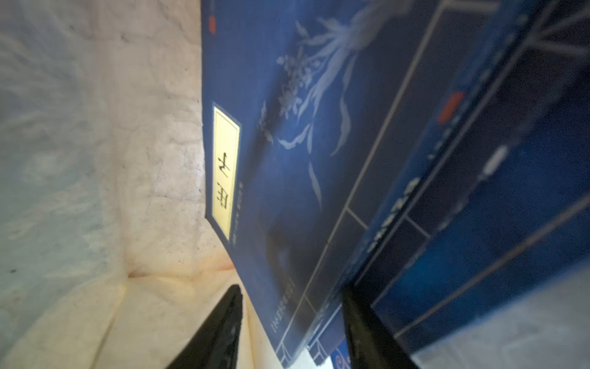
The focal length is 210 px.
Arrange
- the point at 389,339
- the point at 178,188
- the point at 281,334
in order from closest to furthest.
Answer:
the point at 389,339, the point at 281,334, the point at 178,188

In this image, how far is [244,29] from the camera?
8.6 centimetres

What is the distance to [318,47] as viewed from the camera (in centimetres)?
6.4

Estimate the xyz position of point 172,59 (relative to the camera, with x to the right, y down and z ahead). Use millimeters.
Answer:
(-74, -69, 127)

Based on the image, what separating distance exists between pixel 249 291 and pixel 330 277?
0.082 metres

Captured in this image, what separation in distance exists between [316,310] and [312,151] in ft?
0.220

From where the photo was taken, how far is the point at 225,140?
0.121m

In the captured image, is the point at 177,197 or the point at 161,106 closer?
the point at 161,106

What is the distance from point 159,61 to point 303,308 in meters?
0.153

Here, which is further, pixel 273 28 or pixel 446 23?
pixel 273 28

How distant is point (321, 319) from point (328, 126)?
8.0cm

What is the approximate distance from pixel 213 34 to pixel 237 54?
0.98 inches

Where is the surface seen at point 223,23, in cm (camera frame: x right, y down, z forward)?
(-3.2, -6.8, 9.6)

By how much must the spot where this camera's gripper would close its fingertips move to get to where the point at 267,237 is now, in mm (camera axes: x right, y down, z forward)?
(-14, -22, 15)

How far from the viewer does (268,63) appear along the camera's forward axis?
0.266ft

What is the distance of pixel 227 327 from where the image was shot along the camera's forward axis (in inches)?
2.80

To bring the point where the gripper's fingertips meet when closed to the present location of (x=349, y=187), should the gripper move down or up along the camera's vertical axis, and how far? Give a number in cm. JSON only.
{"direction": "up", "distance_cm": 4.9}

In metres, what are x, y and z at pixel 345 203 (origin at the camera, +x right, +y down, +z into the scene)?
(0.018, 0.007, 0.069)

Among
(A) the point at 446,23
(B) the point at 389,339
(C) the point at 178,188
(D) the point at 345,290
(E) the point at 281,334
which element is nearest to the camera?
(A) the point at 446,23

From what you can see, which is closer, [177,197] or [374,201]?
[374,201]

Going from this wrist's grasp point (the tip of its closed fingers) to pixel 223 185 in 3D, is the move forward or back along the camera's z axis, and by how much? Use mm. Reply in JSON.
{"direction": "forward", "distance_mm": 41}

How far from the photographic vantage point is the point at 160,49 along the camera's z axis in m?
0.122

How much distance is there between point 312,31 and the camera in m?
0.064

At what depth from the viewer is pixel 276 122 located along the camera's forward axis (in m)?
0.085

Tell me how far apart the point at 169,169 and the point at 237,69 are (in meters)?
0.098

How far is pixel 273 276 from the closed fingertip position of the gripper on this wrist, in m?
0.023

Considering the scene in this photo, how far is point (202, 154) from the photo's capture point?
0.161 m
